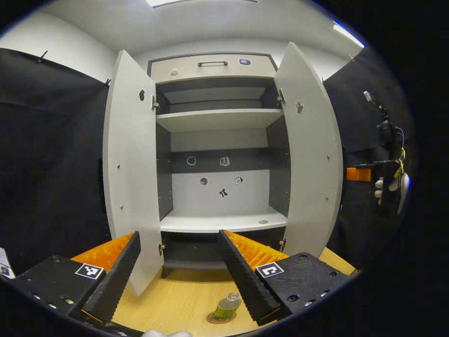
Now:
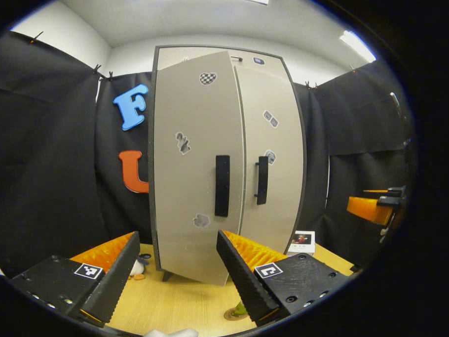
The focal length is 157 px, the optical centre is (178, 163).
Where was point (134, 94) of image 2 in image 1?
hidden
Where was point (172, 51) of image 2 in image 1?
[163, 63]
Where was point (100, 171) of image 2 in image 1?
hidden
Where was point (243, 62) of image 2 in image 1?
[228, 65]
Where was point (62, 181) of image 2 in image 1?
[80, 184]
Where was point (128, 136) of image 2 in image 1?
hidden
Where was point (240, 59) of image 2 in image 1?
[224, 62]
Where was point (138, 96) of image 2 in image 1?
hidden
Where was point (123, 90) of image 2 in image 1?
hidden
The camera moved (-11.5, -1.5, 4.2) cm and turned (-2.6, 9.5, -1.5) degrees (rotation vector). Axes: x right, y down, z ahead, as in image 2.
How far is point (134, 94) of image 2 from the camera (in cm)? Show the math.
Match in image 1: hidden, so can't triangulate
Estimated depth ≈ 105.3 cm
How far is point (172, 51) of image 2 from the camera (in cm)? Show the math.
Match in image 1: (163, 63)
Lens distortion: too large to triangulate
Estimated depth ≈ 45.7 cm
